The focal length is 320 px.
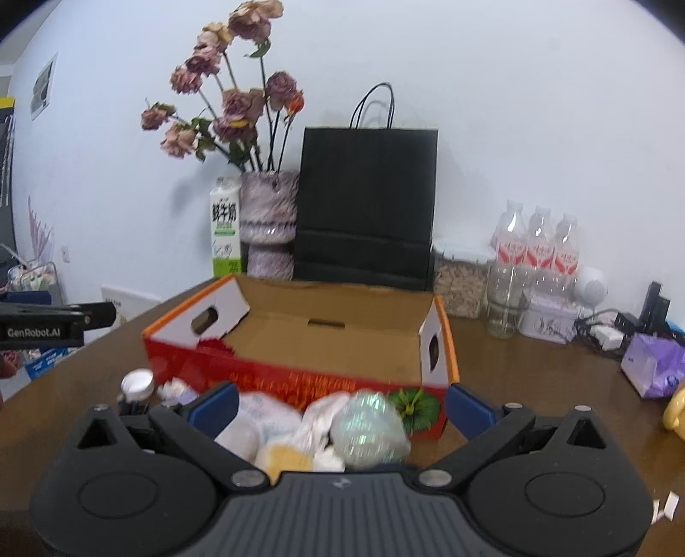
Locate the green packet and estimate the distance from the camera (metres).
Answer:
(370, 429), 0.228 metres

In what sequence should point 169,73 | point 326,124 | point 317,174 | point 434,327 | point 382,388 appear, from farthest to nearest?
point 169,73 → point 326,124 → point 317,174 → point 434,327 → point 382,388

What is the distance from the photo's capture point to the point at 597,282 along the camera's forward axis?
0.481 m

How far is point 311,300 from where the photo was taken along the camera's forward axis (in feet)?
1.633

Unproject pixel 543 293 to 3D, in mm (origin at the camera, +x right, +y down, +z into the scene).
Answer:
(383, -31, 521)

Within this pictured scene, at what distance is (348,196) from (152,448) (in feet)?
1.753

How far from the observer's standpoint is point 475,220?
1.929ft

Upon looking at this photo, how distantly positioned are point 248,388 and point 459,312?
41.3 cm

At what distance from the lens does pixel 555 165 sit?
19.11 inches

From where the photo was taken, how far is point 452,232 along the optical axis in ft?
2.010

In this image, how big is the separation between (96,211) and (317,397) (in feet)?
4.084

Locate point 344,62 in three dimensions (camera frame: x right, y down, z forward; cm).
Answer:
(0.2, -53.0, 53.3)

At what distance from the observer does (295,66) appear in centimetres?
56.3

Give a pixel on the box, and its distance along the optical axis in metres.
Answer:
(343, 339), 0.470 metres

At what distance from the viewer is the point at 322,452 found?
237 mm

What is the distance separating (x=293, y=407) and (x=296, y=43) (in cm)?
75.1

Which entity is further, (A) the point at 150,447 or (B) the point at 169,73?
(B) the point at 169,73

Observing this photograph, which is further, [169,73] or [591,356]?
[169,73]

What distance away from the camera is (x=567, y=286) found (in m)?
0.520
